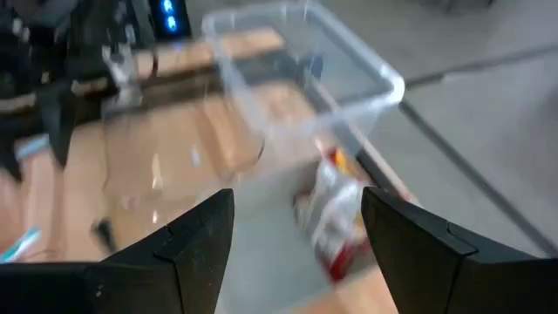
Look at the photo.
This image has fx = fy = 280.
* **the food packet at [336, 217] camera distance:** 28 cm
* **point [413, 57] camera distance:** 214 cm
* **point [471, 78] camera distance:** 202 cm
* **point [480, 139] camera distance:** 165 cm
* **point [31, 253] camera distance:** 33 cm
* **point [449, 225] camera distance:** 7 cm
